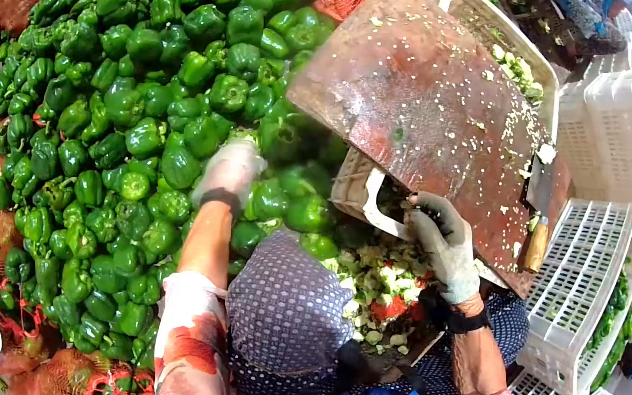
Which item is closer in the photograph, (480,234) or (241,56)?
(480,234)

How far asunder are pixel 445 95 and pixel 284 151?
30.0cm

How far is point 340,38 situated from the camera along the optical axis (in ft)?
1.01

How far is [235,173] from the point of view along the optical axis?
41.7 cm

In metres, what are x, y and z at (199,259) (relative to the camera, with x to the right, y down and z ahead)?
(-0.137, 0.070, 0.298)

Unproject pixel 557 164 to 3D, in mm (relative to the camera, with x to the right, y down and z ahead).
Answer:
(479, -80, 389)

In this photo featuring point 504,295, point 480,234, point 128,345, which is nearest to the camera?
point 480,234

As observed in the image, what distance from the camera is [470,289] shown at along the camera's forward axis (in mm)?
277

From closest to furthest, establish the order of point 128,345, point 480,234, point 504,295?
point 480,234
point 504,295
point 128,345

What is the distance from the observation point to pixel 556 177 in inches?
15.30

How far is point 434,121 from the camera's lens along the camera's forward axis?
13.06 inches

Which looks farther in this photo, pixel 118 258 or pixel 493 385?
pixel 118 258

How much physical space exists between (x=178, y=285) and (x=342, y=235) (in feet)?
1.25

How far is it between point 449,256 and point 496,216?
156mm

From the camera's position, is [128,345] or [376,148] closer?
[376,148]

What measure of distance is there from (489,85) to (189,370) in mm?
539

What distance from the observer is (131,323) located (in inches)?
18.18

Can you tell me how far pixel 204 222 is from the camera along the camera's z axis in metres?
0.34

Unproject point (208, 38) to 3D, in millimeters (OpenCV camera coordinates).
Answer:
(-216, -331, 470)

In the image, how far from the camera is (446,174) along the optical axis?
13.26 inches

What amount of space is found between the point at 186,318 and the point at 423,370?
0.41 metres

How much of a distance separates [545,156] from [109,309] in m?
0.92

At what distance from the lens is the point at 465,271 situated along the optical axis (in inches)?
10.94
